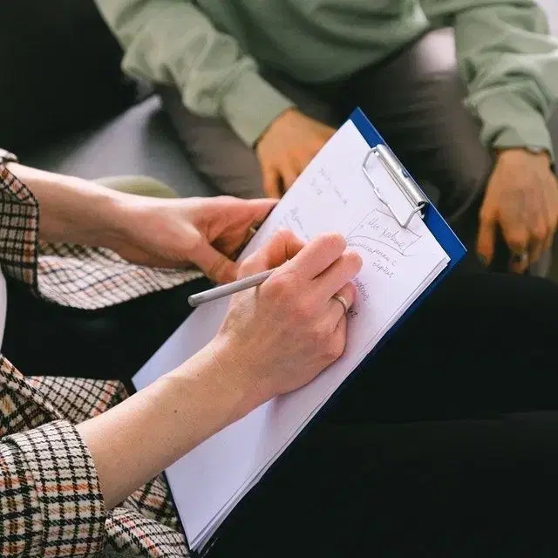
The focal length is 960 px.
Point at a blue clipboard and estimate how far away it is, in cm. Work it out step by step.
Position in the image: (435, 230)
Edge pixels: (208, 554), (418, 188)
Span in pixels = √((418 - 208)² + (554 - 188)²) = 422 px
Real span ≈ 27.6 cm
Depth = focal length · real span / span in pixels = 960 · 27.6 / 422 = 62.8 cm
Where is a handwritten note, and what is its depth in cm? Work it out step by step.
Position in the image: (367, 324)
Edge pixels: (186, 530), (388, 174)
Span in pixels = √((388 - 186)² + (530 - 174)²) = 409 px
Real span ≈ 29.1 cm
Depth = focal length · real span / span in pixels = 960 · 29.1 / 409 = 68.3 cm
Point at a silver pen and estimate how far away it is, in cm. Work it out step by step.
Position in the image: (228, 289)
Edge pixels: (188, 302), (275, 268)
Span in pixels = √((275 - 188)² + (302 - 268)²) = 93 px
Real span ≈ 6.4 cm
Depth = focal length · real span / span in pixels = 960 · 6.4 / 93 = 66.1 cm
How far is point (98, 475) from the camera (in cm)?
61.1
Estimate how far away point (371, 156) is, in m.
0.696
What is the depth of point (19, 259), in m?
0.747
